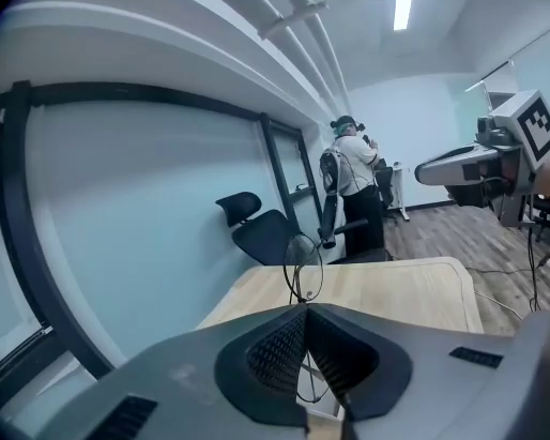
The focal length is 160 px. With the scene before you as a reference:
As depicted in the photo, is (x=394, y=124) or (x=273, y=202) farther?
(x=394, y=124)

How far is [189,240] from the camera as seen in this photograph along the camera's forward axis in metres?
0.824

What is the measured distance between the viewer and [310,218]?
213.3 cm

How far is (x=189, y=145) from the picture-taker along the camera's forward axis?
875mm

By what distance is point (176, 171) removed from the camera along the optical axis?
0.799 m

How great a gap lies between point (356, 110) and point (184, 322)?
353.0cm

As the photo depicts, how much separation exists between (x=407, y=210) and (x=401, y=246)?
1339mm

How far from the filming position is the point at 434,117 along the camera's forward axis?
1644mm

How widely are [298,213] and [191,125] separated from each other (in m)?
1.359

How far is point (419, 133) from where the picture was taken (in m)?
1.881

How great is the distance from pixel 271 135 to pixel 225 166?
0.639m

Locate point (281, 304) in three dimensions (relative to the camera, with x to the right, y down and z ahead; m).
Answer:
(0.014, 0.237, 0.421)

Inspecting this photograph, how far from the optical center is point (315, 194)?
7.469ft

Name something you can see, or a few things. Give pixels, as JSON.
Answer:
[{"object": "wire-framed glasses", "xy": [302, 264]}]

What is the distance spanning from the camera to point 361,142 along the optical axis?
3.834 feet

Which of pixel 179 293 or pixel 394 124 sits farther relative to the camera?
pixel 394 124

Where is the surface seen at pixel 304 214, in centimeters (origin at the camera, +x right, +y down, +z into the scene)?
(36.6, -6.9, 199.8)

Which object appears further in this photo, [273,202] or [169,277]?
[273,202]
